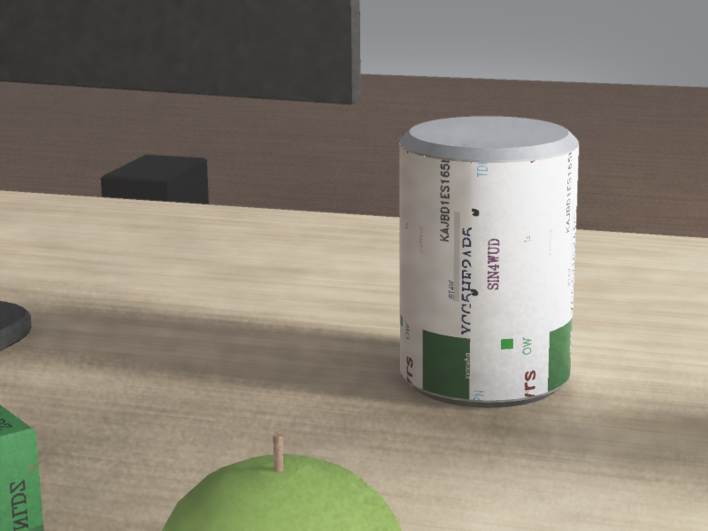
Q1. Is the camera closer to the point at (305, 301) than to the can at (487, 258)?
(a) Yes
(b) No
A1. (b) No

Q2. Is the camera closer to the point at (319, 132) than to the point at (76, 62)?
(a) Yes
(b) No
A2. (b) No

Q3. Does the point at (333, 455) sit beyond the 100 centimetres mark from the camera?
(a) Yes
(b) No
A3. (b) No

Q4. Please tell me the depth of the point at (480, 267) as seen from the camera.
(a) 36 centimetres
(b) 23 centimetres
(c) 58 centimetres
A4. (c) 58 centimetres

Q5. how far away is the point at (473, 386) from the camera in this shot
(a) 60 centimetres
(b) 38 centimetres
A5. (a) 60 centimetres

